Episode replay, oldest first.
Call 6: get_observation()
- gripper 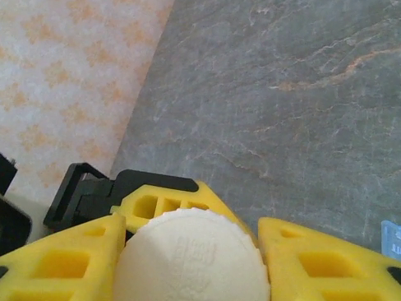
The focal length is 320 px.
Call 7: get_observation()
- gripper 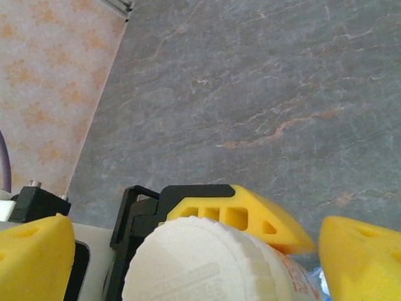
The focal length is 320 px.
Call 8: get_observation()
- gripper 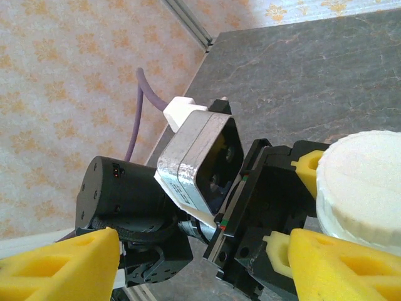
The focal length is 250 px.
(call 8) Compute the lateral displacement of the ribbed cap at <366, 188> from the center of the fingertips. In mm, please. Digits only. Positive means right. +61
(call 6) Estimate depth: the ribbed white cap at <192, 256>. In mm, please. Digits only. 75
